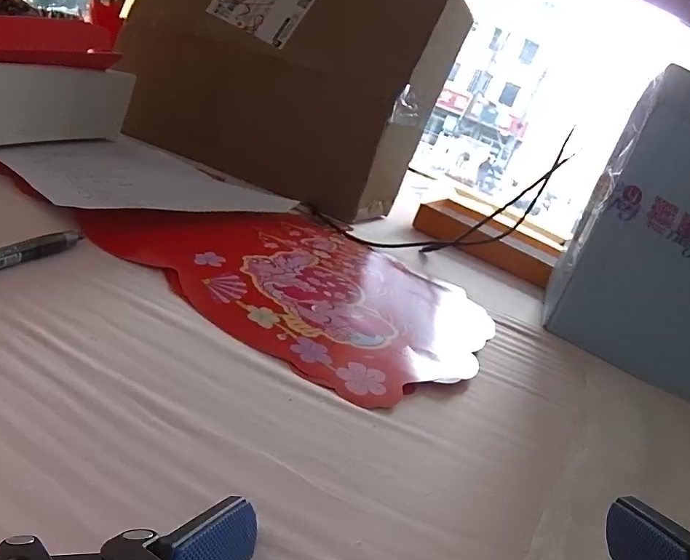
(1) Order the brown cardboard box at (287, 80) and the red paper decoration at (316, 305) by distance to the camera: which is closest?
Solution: red paper decoration
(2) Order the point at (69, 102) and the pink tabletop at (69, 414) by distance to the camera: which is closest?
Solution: pink tabletop at (69, 414)
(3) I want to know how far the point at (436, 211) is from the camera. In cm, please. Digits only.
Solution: 67
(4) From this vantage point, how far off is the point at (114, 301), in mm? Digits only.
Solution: 257
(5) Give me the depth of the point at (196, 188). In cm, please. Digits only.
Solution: 46
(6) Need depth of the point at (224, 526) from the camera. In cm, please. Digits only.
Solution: 12
